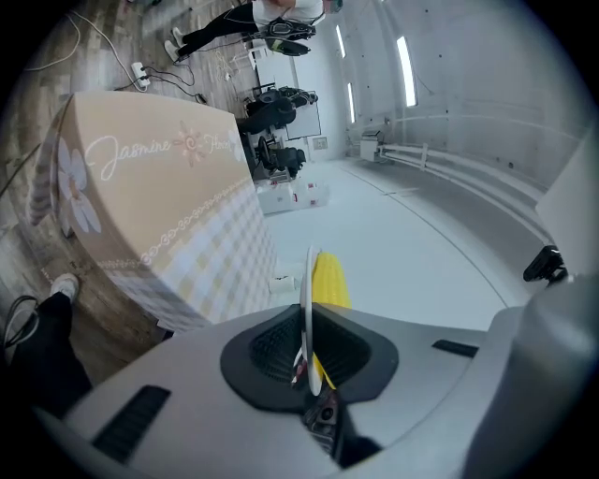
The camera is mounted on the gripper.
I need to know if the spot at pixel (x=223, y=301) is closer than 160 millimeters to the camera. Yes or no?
no
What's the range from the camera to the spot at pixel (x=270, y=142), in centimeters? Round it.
around 224 centimeters
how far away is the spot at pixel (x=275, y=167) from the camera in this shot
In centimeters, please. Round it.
around 227 centimeters
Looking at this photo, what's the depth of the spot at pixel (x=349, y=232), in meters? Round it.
around 1.13 meters
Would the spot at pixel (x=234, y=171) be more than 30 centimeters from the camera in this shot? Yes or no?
yes
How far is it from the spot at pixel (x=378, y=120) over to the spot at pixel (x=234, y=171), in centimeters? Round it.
around 380 centimeters
